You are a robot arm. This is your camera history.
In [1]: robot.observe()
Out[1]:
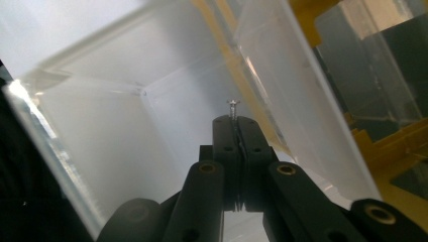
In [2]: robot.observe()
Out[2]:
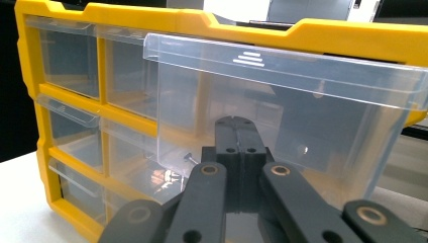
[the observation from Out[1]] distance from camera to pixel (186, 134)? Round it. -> 0.35 meters
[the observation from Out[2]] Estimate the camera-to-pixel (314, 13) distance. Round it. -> 2.04 meters
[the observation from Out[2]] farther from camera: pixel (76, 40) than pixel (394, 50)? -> yes
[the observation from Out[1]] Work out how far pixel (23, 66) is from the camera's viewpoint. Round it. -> 0.33 meters
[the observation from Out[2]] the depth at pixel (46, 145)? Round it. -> 0.32 meters
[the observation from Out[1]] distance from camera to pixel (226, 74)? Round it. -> 0.34 meters
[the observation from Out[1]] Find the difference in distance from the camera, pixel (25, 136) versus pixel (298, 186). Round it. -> 0.34 meters
